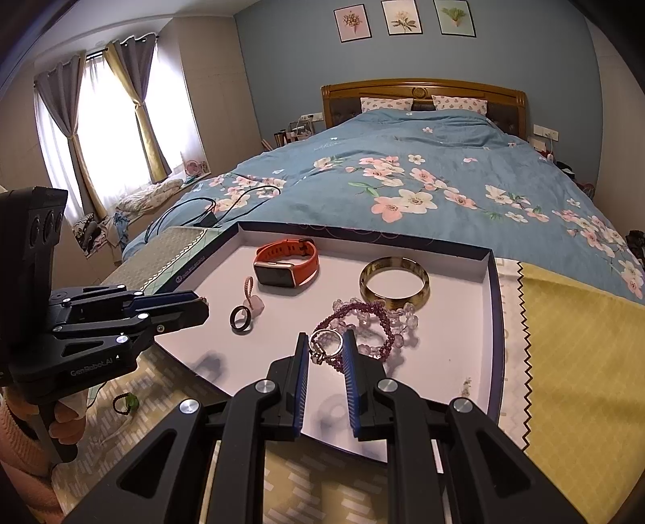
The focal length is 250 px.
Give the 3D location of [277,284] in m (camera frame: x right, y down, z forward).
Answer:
(-0.043, 0.005, 0.232)

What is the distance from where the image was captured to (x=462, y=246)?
0.20 metres

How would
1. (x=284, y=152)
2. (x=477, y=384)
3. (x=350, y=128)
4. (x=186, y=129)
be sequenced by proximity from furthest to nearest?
(x=186, y=129) → (x=350, y=128) → (x=284, y=152) → (x=477, y=384)

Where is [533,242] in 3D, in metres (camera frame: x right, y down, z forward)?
(0.399, -0.071, 0.341)

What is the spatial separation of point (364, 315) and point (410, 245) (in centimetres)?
8.4

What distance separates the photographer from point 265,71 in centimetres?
191.4

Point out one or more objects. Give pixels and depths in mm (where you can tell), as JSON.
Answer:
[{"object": "loop charm", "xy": [250, 299], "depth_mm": 210}, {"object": "small ring", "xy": [241, 319]}]

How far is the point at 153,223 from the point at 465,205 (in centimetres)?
110.2

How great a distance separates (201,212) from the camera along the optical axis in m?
0.72

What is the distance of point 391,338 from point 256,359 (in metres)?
0.10

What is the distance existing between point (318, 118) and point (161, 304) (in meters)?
2.53

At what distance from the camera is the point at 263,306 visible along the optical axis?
21.6cm

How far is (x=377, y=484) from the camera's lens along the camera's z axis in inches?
3.86

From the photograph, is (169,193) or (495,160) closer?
(495,160)

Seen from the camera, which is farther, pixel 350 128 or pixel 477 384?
pixel 350 128

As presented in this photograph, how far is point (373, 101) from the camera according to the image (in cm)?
159.5

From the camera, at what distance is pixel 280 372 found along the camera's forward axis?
0.291ft

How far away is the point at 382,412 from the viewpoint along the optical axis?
0.234 ft
